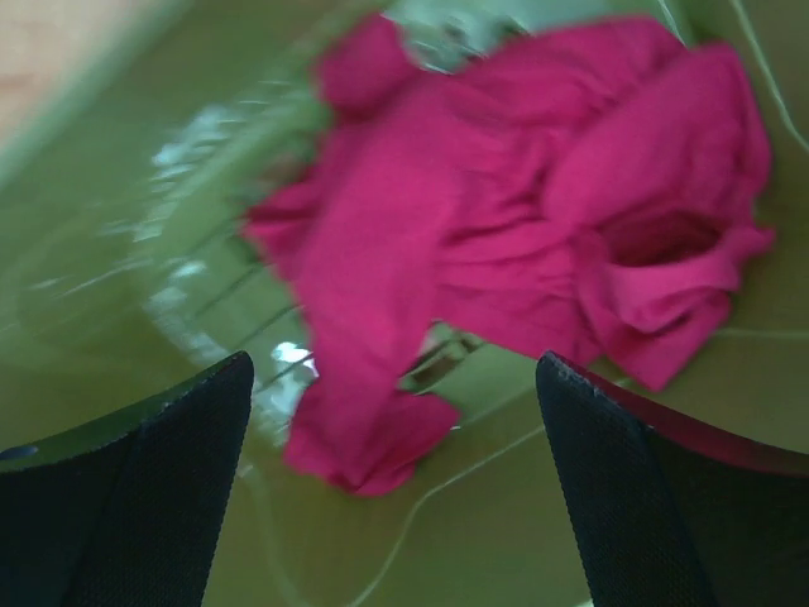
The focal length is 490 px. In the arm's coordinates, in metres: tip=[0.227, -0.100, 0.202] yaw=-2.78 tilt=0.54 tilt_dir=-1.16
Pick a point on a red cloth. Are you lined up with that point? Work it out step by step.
Red cloth: pixel (549, 196)
Where the gripper would land: (403, 270)
Offset right in the image ≈ 0.079 m
Offset up in the image ≈ 0.035 m
Image right, in the arm's axes = (cos(yaw), sin(yaw)) = (cos(-2.78), sin(-2.78)) = (-0.935, -0.354)
Image up, in the arm's axes = (-sin(yaw), cos(yaw)) = (0.354, -0.935)
Move = offset right × image right + offset up × image up = 0.079 × (-0.935, -0.354) + 0.035 × (0.354, -0.935) = (-0.061, -0.061) m
Goal = tip + move = (0.227, -0.100) + (-0.061, -0.061) = (0.166, -0.161) m
Distance to move = √((-0.061)² + (-0.061)²) = 0.086 m
Lined up (within 0.02 m)? 0.086 ≥ 0.02, so no
